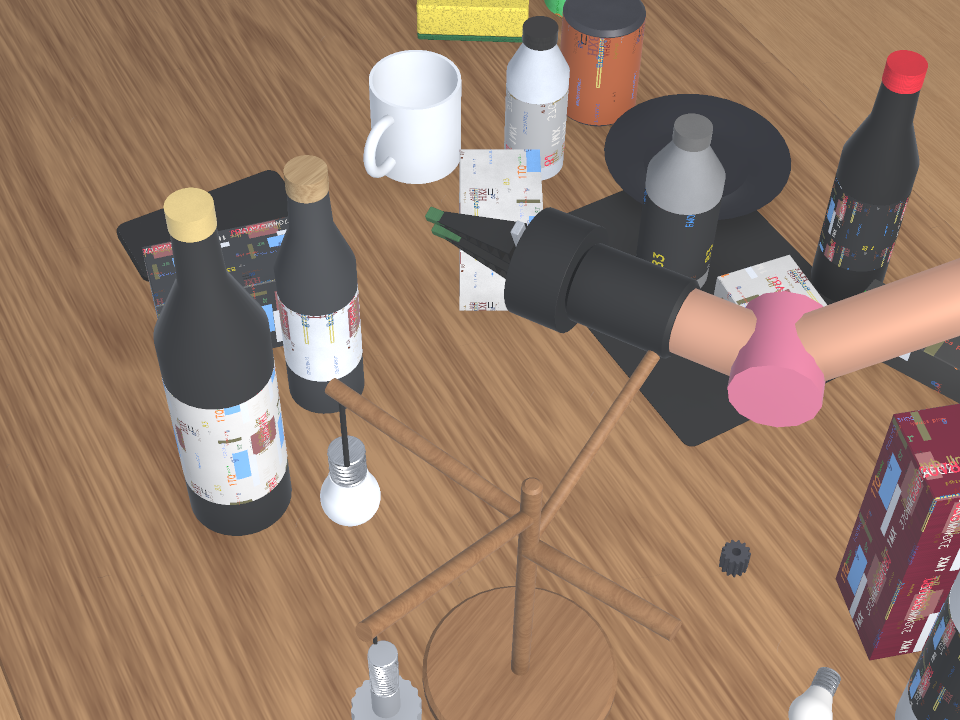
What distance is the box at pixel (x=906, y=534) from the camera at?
~0.98 m
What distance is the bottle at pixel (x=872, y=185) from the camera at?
~1.19 m
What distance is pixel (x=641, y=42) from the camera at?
~1.38 m
